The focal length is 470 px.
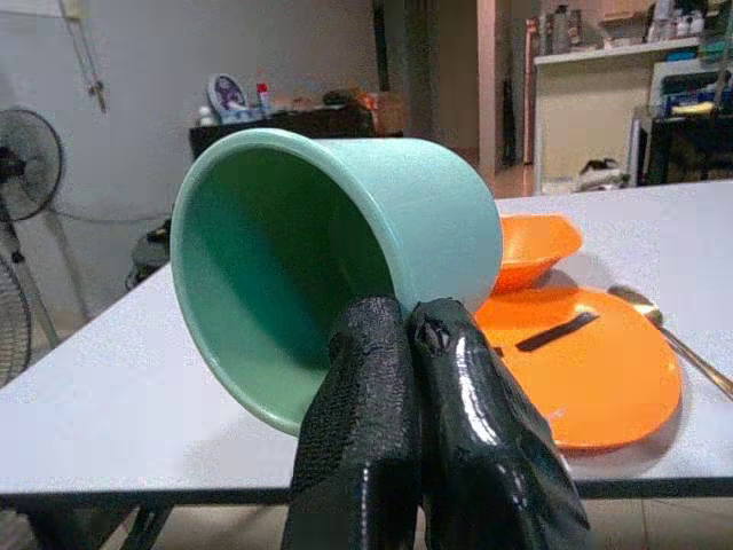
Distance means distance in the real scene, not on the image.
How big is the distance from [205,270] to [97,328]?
49.4cm

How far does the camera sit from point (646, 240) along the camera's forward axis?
609mm

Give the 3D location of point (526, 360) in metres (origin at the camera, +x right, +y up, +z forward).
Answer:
(0.138, -0.072, 0.396)

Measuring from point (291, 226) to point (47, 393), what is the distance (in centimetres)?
41.0

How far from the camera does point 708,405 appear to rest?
33.5 centimetres

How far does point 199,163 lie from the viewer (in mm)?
118

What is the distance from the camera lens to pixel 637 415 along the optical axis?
329 millimetres

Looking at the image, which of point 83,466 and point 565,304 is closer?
point 83,466

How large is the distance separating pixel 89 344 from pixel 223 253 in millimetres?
464

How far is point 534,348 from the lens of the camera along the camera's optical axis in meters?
0.41

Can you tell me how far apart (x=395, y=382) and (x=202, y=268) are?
9.1 cm

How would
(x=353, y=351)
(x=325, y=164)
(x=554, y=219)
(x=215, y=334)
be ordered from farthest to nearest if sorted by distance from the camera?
(x=554, y=219) → (x=215, y=334) → (x=325, y=164) → (x=353, y=351)

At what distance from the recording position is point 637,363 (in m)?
0.38

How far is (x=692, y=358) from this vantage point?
15.00 inches

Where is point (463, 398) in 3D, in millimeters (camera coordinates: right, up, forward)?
(13, -17, 63)

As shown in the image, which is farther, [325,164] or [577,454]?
[577,454]

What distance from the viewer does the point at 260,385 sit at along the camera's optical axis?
14.0cm
